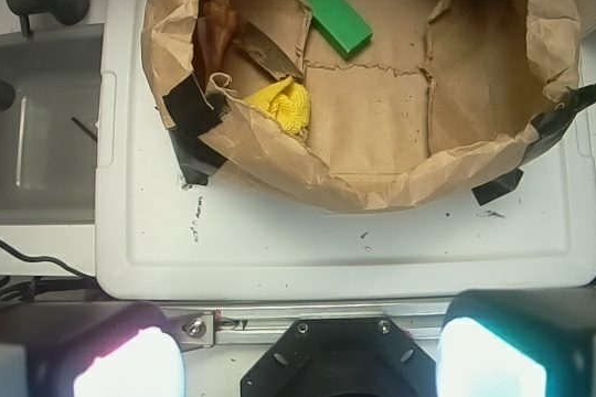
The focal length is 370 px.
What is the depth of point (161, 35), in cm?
18.5
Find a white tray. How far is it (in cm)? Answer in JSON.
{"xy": [290, 247], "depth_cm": 29.3}
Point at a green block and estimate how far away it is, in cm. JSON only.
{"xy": [338, 18], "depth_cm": 29.8}
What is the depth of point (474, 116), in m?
0.29
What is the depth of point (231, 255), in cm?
29.4
